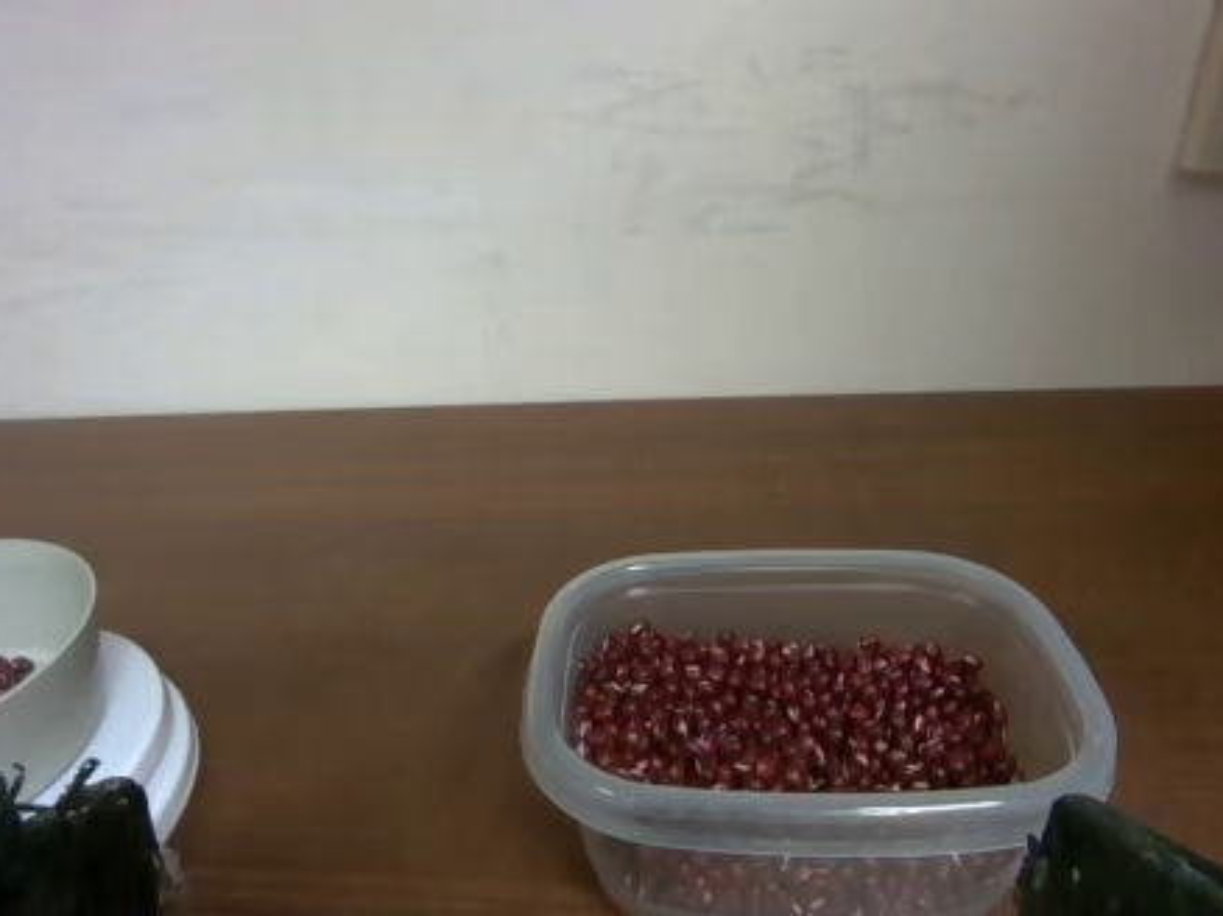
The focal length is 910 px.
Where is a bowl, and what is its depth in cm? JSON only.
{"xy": [744, 864], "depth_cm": 23.9}
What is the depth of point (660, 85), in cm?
53.0
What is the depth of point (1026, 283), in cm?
57.4
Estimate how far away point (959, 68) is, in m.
0.516
